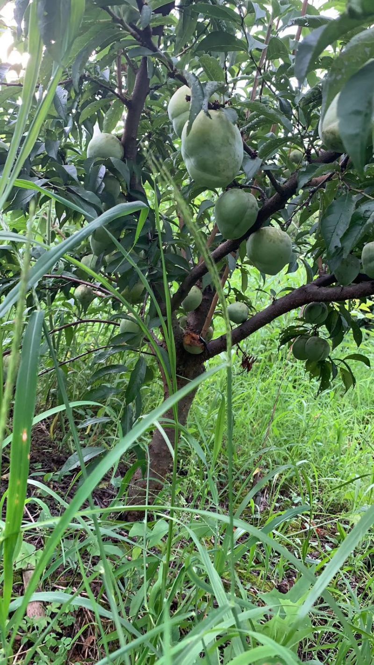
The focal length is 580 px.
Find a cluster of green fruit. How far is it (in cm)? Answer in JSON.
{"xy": [219, 171], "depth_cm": 48.1}
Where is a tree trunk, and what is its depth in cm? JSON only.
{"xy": [161, 444], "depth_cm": 70.5}
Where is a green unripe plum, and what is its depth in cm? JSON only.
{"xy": [212, 149], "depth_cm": 46.9}
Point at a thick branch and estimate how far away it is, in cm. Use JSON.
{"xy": [258, 224], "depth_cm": 57.0}
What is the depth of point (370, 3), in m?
0.241
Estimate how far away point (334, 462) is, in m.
0.940
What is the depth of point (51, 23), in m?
0.309
